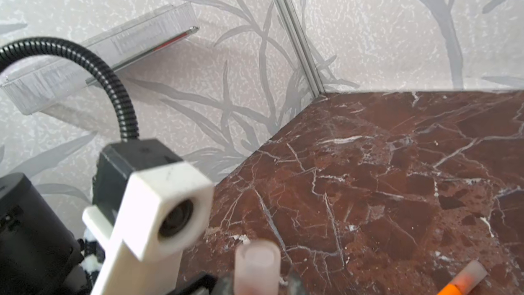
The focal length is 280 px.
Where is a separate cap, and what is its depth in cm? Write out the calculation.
Location: (471, 275)
Opposite edges: (458, 288), (481, 265)
Apparent size = sqrt((481 - 458)^2 + (288 - 265)^2) = 33 px
True size: about 3.3 cm
Depth = focal length * true size / apparent size = 280 * 3.3 / 33 = 28.0 cm
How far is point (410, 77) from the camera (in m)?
0.659
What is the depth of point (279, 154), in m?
0.681
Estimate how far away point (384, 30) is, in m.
0.651
